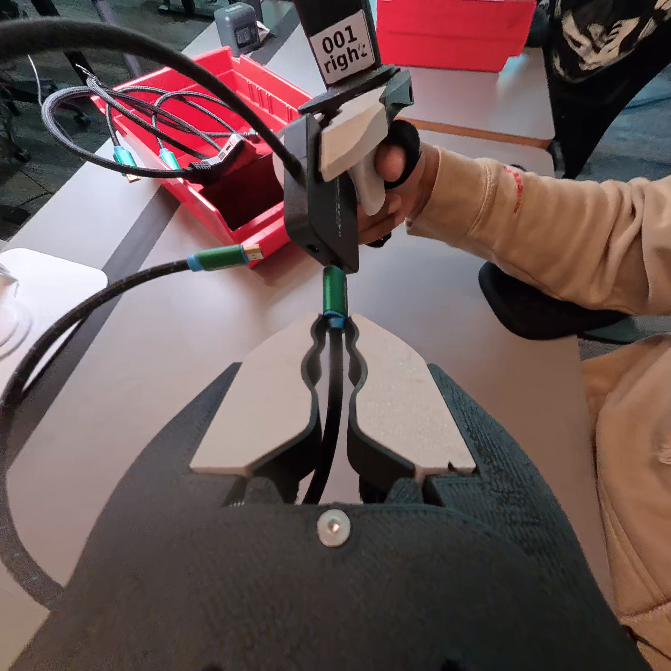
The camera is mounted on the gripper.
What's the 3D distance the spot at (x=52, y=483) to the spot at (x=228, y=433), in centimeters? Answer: 33.0 centimeters
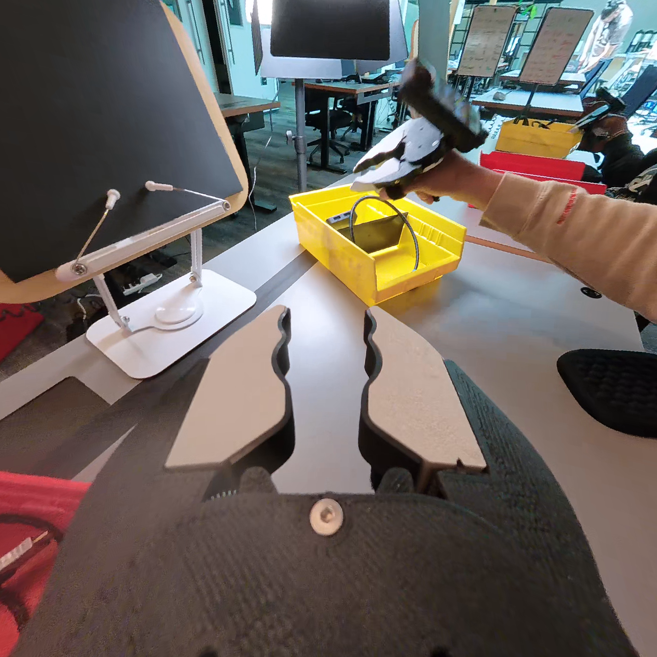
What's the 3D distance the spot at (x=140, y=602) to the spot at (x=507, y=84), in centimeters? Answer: 427.6 centimeters
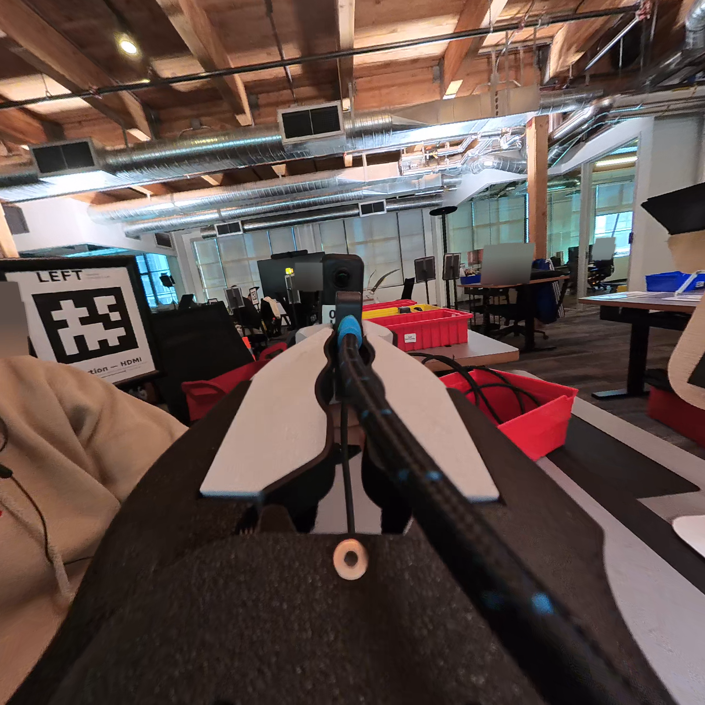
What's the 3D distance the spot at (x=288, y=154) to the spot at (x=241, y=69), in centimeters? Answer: 100.5 centimeters
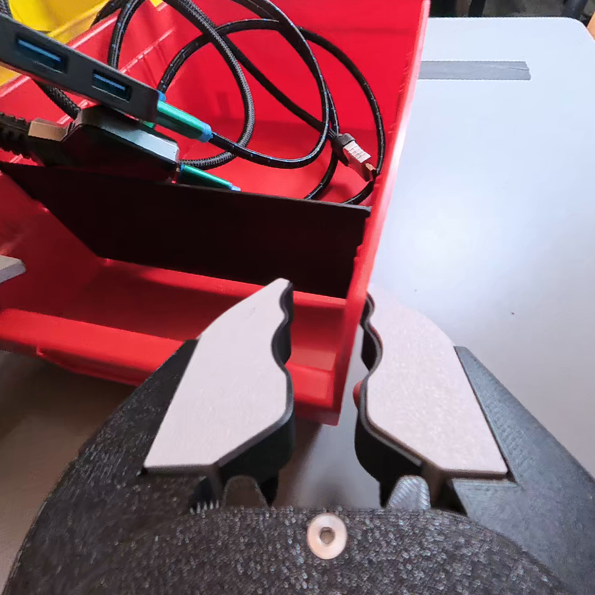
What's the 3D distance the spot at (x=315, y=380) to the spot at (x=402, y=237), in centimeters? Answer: 15.2 centimeters
